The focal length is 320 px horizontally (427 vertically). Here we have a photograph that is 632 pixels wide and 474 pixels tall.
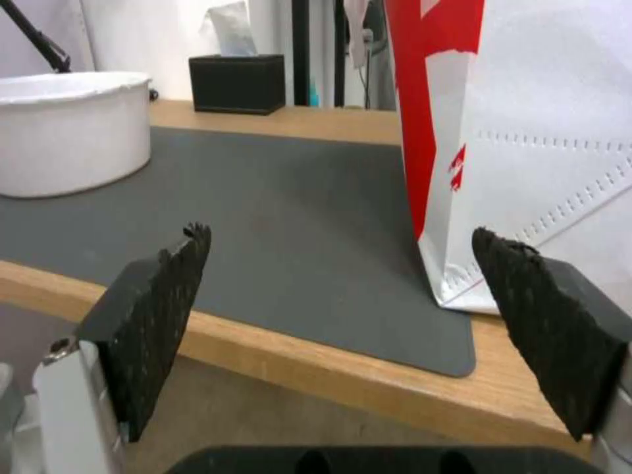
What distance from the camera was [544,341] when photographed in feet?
0.296

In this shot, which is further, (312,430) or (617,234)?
(312,430)

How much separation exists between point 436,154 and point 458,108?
0.028 meters

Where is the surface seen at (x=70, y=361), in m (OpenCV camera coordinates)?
(-0.051, 0.019, 0.066)

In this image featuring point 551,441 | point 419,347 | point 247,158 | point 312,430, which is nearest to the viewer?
point 551,441

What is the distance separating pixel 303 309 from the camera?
0.243 metres

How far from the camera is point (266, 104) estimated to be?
0.764 meters

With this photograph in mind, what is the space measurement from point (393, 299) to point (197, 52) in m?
0.869

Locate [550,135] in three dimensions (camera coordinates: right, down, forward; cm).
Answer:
(13.6, -4.5, 18.5)

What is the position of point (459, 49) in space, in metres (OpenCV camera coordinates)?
(0.085, -0.085, 0.190)

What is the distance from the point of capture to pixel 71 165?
1.280 feet

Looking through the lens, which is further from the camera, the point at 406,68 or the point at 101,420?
the point at 406,68

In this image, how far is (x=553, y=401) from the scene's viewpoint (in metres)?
0.088

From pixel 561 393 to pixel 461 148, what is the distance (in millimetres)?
141

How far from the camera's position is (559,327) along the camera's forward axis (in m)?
0.085

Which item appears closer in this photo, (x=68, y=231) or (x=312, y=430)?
(x=68, y=231)

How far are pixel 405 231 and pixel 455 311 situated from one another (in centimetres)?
10.0

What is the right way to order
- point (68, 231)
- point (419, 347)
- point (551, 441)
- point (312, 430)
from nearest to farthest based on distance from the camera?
point (551, 441) < point (419, 347) < point (68, 231) < point (312, 430)

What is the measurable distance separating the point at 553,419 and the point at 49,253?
423 mm

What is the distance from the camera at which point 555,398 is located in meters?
0.087

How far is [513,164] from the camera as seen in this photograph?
195 millimetres

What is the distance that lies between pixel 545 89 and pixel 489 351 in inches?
4.87

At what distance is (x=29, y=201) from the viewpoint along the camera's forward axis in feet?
1.322
